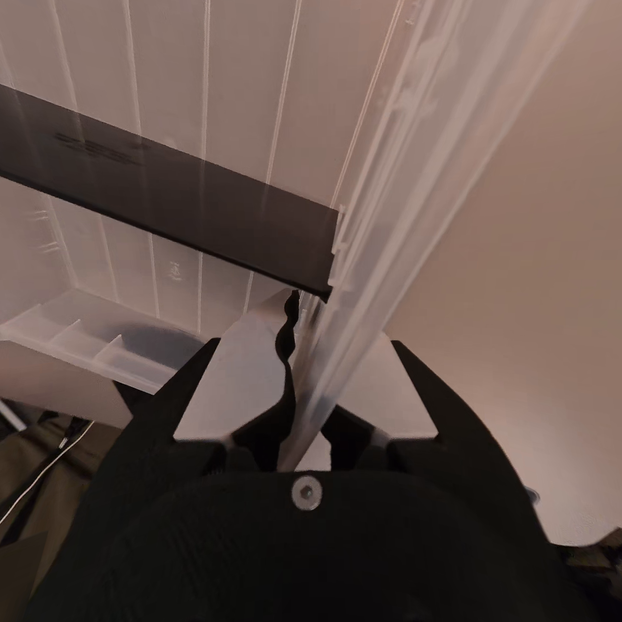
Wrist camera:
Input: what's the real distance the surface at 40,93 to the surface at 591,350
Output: 32.2 cm.
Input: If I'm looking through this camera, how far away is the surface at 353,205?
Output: 11.7 cm.
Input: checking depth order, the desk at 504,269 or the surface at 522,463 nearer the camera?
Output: The desk at 504,269.
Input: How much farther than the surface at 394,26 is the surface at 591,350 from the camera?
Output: 5.0 cm.
